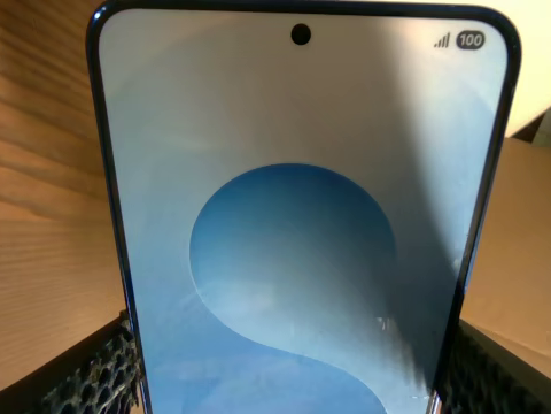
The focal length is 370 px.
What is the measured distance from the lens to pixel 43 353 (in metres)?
0.276

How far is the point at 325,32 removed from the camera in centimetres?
6.3

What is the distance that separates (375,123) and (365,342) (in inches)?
1.91

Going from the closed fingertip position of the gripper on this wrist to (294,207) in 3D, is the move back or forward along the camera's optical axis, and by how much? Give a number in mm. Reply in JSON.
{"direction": "back", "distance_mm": 20}

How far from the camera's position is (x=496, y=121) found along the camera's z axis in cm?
6.4

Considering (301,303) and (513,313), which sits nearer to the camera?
(301,303)

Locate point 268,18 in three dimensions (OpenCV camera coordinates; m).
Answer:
(-0.001, -0.032, 0.063)

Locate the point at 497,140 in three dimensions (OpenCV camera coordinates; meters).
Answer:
(0.041, -0.012, 0.066)

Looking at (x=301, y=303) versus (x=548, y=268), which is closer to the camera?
(x=301, y=303)

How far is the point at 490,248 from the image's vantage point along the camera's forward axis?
78.8 cm

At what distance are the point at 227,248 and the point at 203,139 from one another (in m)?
0.023

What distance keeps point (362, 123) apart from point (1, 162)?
0.659ft

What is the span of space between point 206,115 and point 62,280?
9.72 inches

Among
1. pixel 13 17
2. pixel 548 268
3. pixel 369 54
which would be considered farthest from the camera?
pixel 548 268

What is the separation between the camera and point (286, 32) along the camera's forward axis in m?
0.063

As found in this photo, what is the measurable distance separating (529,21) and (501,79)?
19.19 inches

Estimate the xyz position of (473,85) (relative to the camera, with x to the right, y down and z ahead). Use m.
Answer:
(0.034, -0.021, 0.063)

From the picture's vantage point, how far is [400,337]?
3.24 inches

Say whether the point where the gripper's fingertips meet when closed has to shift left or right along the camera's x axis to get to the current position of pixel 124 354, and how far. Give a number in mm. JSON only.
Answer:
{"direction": "left", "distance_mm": 38}

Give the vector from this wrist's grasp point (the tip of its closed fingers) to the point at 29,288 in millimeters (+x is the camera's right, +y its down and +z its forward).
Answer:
(-160, 18, 147)

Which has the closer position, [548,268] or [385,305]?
[385,305]

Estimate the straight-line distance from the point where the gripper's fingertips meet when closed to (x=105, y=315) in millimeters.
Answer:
284

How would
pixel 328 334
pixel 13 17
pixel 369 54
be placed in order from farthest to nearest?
pixel 13 17
pixel 328 334
pixel 369 54

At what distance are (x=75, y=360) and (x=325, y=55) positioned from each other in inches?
2.82

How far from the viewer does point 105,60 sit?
2.67 inches

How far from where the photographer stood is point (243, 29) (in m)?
0.064

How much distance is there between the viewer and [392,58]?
63 mm
